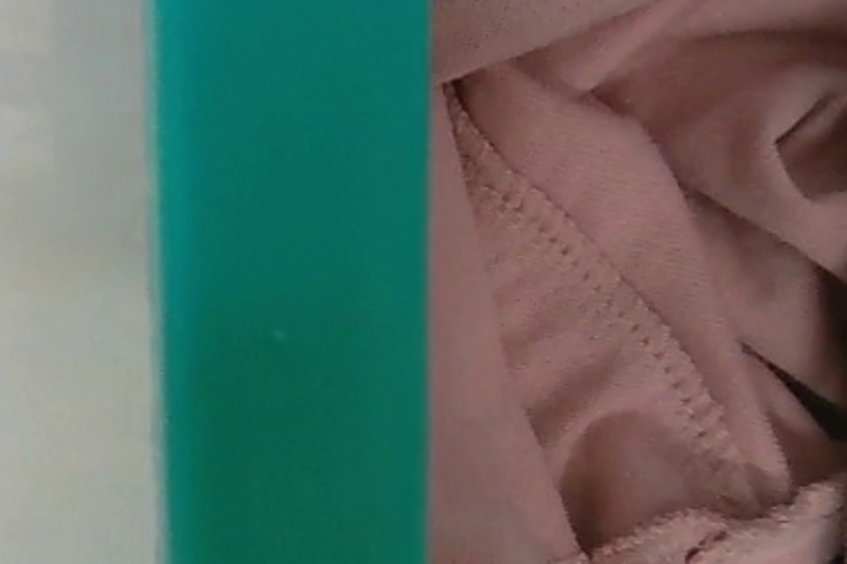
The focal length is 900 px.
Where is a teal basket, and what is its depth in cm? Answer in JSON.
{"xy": [291, 238], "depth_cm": 4.8}
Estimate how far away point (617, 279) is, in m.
0.132
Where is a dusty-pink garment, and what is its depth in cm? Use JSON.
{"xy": [663, 238], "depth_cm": 13.3}
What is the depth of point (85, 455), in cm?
14.6
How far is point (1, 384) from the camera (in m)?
0.141
